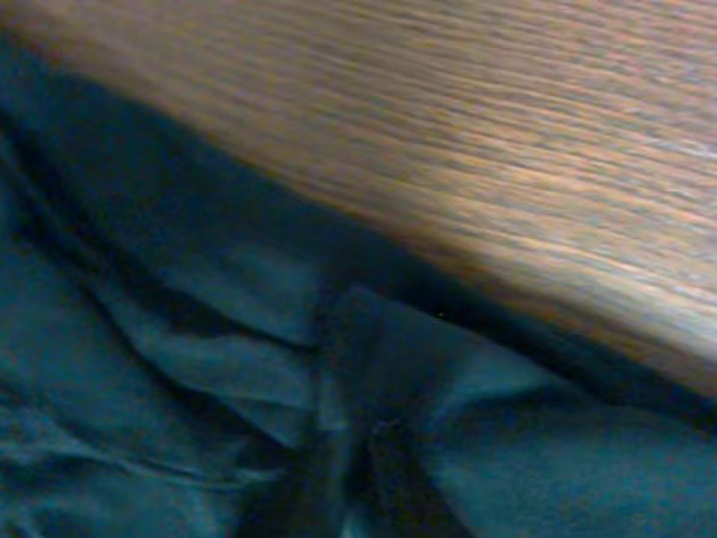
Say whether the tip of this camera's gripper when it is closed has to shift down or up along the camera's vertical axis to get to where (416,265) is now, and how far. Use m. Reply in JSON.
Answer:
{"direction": "up", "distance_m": 0.036}

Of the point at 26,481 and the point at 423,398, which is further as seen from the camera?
the point at 26,481

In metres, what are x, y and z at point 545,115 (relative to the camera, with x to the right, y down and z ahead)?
(0.050, -0.041, 0.130)

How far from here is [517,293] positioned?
0.14 m

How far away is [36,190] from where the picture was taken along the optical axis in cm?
15.0

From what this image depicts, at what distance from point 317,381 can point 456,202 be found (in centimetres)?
6.5

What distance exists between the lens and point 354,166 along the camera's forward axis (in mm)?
142

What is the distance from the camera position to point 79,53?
0.16 meters

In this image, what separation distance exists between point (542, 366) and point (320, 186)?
0.268ft

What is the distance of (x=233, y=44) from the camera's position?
0.15m

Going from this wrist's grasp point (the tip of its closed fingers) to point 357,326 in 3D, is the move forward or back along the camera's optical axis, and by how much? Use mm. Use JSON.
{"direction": "forward", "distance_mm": 43}

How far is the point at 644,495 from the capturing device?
0.422ft

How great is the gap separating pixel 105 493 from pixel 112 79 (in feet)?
0.44

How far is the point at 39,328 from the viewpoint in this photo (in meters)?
0.14

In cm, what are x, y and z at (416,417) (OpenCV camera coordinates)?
(1.6, 4.1, 13.3)

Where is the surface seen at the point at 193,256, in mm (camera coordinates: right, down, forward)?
(-50, -4, 145)

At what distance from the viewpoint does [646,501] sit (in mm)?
129

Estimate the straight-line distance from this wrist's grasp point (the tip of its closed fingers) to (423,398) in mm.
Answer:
42

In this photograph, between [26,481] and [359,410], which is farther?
[26,481]

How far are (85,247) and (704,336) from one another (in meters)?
0.18

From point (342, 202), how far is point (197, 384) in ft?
0.23

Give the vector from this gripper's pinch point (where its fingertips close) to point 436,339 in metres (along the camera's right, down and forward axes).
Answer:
(0.022, -0.015, 0.037)

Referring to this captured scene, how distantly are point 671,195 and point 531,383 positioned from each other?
0.06m

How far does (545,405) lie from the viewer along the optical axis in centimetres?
13.0

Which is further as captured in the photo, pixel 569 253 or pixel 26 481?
pixel 26 481
